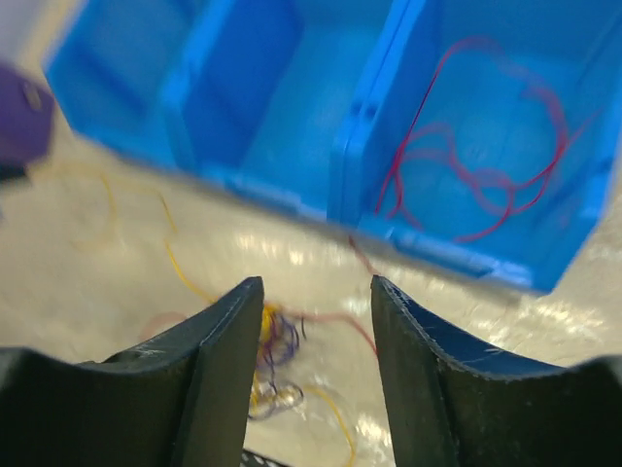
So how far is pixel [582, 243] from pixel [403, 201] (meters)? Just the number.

0.151

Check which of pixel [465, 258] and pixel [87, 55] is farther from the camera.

pixel [87, 55]

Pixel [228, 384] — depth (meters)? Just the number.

0.093

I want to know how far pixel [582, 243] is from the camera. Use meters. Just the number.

0.218

